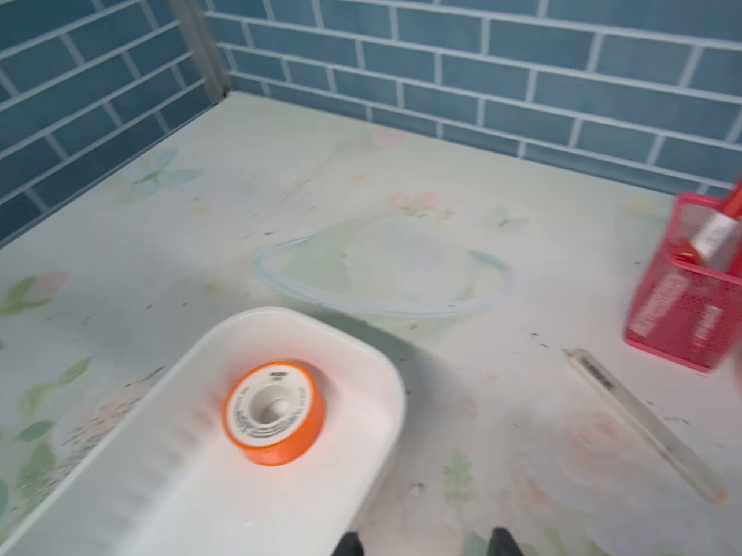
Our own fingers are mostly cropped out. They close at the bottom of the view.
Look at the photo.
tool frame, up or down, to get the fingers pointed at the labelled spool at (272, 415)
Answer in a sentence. In the gripper's frame, pointing straight at the labelled spool at (272, 415) requires the gripper to move down.
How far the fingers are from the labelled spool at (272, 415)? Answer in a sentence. Measured from the fingertips, the labelled spool at (272, 415) is 23.7 centimeters away.
